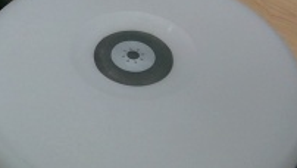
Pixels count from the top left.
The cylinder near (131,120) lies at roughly 0.061 m from the camera.
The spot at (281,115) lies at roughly 0.068 m from the camera.
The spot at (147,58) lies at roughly 0.071 m from the camera.
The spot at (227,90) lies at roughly 0.069 m from the camera.
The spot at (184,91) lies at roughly 0.067 m from the camera.
